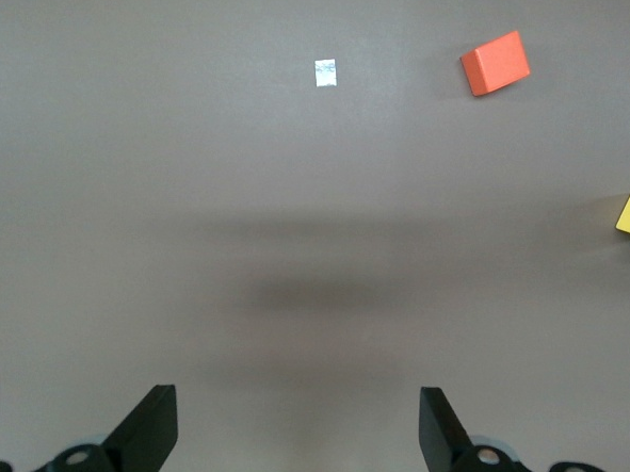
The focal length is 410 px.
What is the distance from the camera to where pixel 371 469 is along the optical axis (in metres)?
0.632

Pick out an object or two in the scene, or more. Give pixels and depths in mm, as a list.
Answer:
- small paper scrap [326,75]: 492 mm

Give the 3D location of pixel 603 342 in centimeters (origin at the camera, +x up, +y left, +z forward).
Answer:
(-15.1, -41.0, 56.9)

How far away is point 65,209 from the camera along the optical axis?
1.773ft

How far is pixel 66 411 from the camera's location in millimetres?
617

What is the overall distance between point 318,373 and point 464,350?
21.0 centimetres

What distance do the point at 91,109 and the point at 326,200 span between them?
30.9cm

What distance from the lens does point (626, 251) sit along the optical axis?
0.536 m

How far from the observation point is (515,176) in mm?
517

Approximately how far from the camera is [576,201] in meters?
0.522

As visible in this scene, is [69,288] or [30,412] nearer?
[69,288]

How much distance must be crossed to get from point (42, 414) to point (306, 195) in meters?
0.517

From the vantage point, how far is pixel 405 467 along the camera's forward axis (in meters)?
0.630

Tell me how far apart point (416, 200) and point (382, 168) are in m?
0.061

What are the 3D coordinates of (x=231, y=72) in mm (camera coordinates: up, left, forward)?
(194, 99, 495)

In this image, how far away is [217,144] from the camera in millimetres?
516

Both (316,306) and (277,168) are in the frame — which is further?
(316,306)

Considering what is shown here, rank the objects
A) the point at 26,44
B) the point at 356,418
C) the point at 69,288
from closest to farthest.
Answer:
the point at 26,44, the point at 69,288, the point at 356,418
